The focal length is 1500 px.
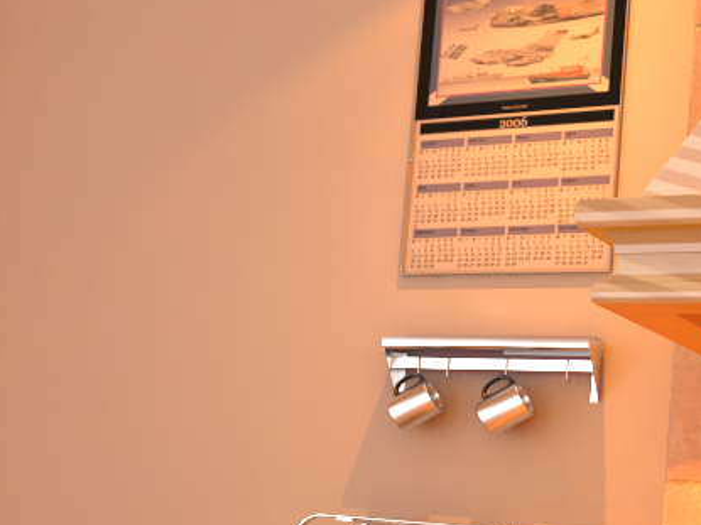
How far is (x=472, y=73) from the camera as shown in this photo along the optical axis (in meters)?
2.86

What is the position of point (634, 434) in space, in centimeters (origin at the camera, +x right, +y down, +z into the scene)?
(49, 30, 256)

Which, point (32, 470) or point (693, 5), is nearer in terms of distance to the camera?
point (693, 5)

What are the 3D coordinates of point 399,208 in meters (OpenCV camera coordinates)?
(0.09, -0.10, 2.89)

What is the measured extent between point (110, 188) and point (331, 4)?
635 mm

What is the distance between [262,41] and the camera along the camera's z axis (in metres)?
3.14

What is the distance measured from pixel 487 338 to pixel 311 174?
564 millimetres

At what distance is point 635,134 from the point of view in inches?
105

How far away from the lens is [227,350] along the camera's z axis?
9.93 ft

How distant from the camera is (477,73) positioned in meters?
2.86

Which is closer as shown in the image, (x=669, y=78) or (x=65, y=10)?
(x=669, y=78)

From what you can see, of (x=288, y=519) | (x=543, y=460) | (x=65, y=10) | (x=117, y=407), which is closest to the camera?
(x=543, y=460)

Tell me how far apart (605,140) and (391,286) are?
0.49 m

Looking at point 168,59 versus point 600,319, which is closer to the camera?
point 600,319

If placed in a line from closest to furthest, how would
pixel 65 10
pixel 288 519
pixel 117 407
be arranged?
1. pixel 288 519
2. pixel 117 407
3. pixel 65 10

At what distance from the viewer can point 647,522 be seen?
2518 mm

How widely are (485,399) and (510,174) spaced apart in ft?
1.41

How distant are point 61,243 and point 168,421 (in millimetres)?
513

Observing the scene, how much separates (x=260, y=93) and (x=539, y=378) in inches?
34.6

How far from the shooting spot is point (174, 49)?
10.7 ft

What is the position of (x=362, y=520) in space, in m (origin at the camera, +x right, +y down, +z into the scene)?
(0.02, 0.44, 2.53)

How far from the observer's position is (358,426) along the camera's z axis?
284 cm

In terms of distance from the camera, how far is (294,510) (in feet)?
9.42
